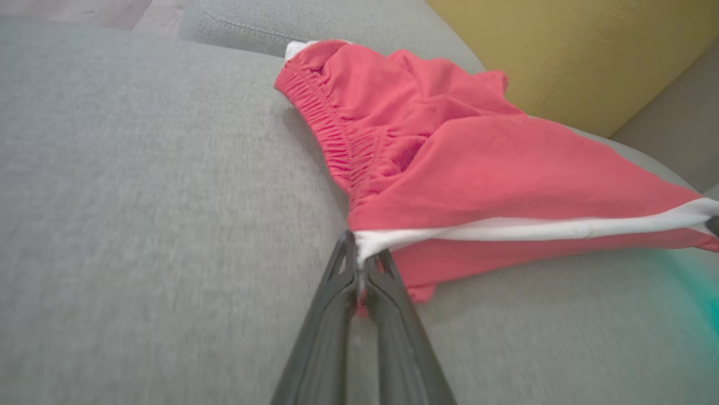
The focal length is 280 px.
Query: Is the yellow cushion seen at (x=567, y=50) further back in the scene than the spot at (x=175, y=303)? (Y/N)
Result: Y.
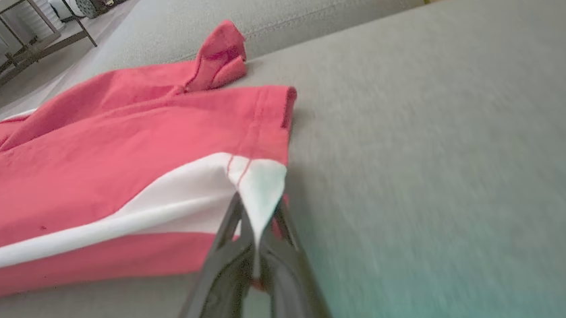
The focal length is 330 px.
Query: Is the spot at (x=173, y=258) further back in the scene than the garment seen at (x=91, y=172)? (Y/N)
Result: N.
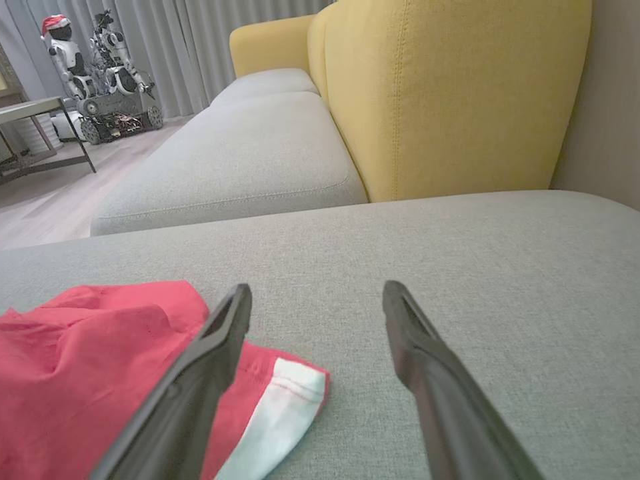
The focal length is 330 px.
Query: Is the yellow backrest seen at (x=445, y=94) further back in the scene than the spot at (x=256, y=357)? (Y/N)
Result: Y.
